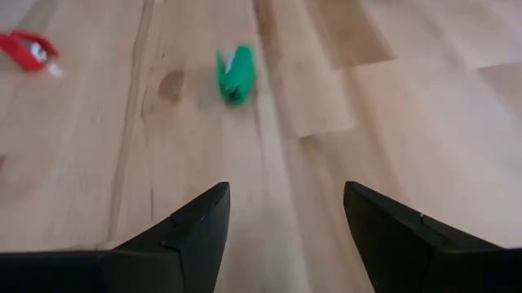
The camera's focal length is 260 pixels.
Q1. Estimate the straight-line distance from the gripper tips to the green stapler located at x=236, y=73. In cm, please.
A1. 9.0 cm

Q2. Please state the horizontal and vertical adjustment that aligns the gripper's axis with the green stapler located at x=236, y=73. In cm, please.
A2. left by 2.9 cm; up by 4.1 cm

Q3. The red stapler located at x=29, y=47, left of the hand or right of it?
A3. left

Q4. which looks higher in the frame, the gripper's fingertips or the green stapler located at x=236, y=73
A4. the green stapler located at x=236, y=73

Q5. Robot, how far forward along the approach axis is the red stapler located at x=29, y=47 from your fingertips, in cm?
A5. 12.1 cm

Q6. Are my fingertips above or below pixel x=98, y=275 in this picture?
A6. above

